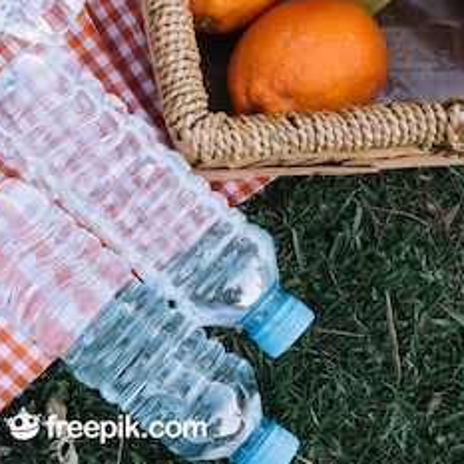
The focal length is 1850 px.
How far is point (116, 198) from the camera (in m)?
1.045
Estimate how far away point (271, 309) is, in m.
0.983
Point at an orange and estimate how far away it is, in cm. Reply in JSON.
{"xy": [307, 58], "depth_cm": 92.0}
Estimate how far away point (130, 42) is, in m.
1.045
